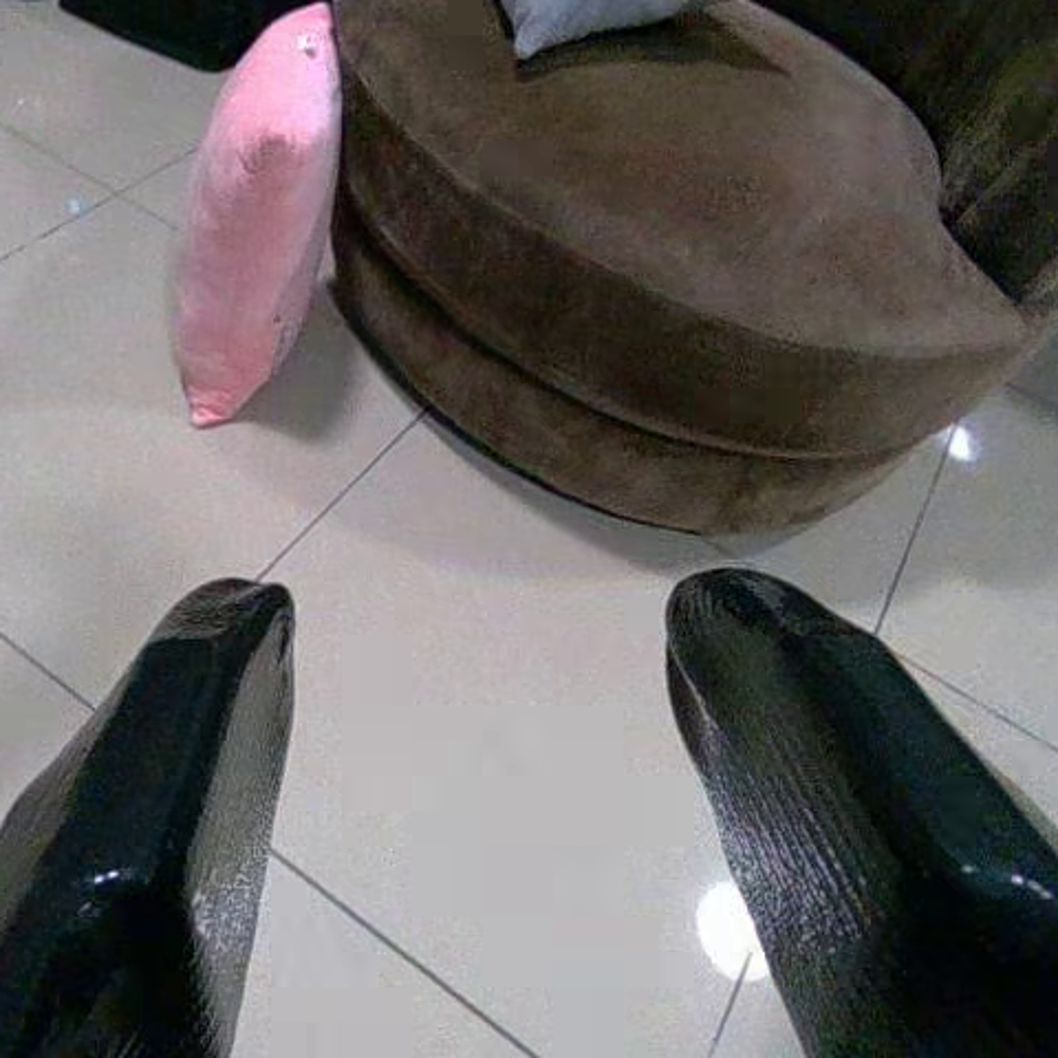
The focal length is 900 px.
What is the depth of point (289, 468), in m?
0.98
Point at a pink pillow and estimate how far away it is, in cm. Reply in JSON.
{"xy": [267, 155], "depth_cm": 75.9}
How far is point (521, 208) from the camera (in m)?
0.75
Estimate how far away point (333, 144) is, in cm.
83.3
